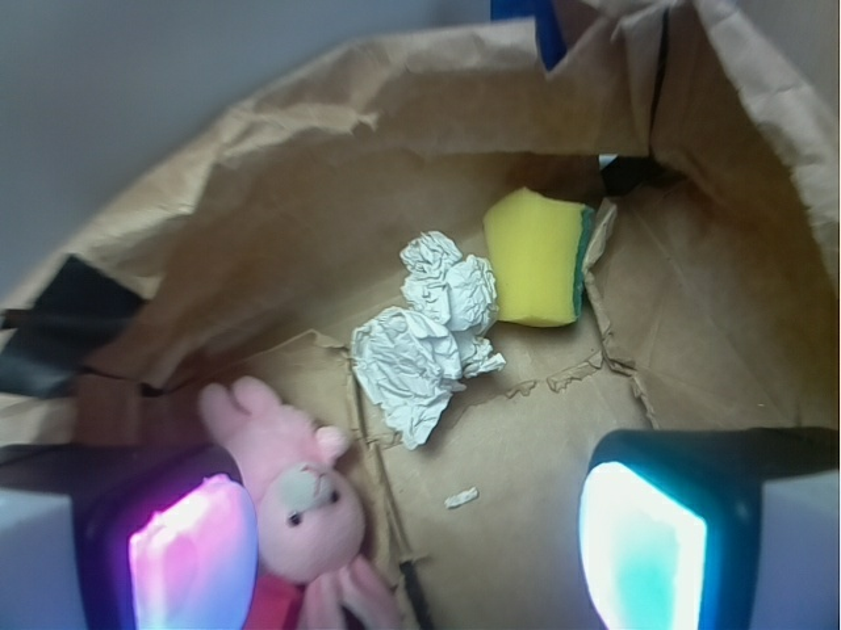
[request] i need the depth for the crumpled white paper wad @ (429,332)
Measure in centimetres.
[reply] I'd estimate 14.1 centimetres.
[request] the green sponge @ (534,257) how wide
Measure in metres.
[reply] About 0.036 metres, judging by the image.
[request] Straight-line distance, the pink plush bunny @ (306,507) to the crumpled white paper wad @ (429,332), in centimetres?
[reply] Approximately 7.0 centimetres.
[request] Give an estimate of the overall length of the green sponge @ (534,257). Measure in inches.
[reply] That's around 2.0 inches.
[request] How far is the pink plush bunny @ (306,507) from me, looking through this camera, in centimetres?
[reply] I'd say 14.0 centimetres.
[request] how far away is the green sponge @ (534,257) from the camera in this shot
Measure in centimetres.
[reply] Estimated at 16.8 centimetres.
